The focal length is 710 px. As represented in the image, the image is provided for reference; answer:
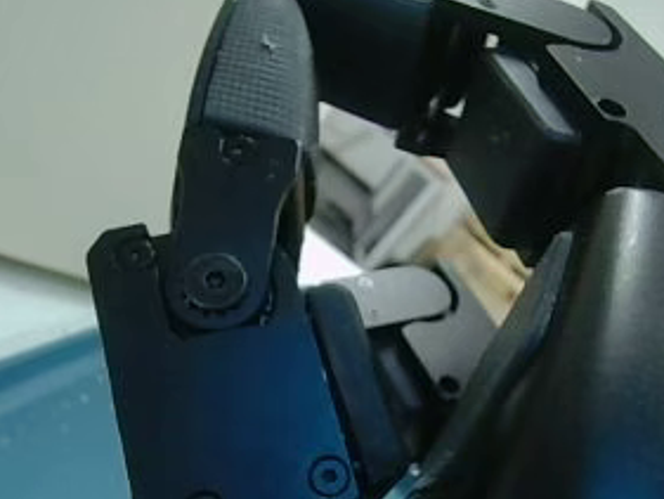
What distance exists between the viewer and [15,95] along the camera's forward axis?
0.819ft

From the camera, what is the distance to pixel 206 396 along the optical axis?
0.233ft

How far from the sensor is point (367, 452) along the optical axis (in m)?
0.072

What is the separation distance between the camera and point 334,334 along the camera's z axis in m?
0.077

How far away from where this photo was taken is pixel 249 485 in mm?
69

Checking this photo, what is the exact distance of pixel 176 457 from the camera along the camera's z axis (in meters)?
0.070

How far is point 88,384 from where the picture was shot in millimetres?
251

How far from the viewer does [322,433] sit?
7.0cm

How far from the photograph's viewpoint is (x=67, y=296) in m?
0.295
